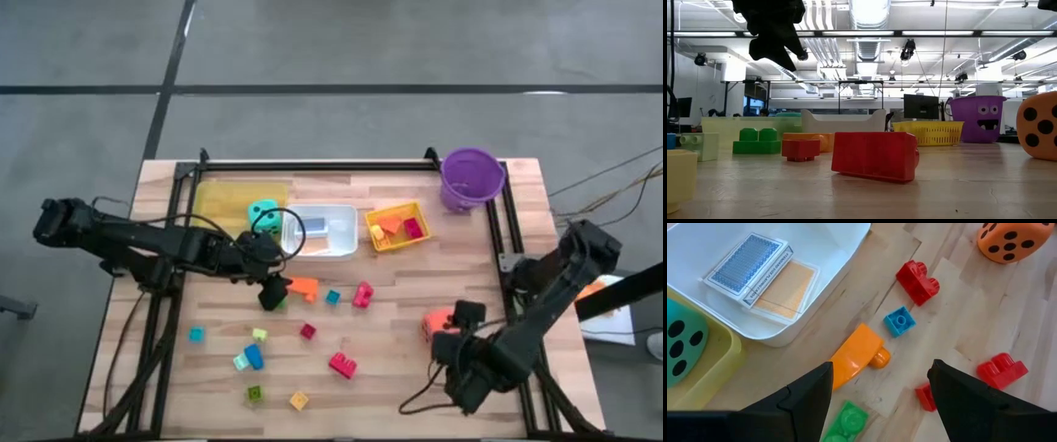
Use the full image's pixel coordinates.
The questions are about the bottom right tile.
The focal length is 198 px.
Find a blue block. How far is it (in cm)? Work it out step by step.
Pixel: (898, 321)
Endpoints: (888, 329), (910, 314)
Apparent size = √((910 - 888)² + (329 - 314)²) = 27 px
Actual size ≈ 3.8 cm
Distance from the camera = focal length · actual size / apparent size = 198 · 3.8 / 27 = 27.9 cm
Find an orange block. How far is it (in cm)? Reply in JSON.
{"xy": [859, 353], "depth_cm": 23.6}
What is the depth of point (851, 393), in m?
0.253
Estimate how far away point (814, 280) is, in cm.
25.7
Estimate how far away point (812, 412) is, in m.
0.075
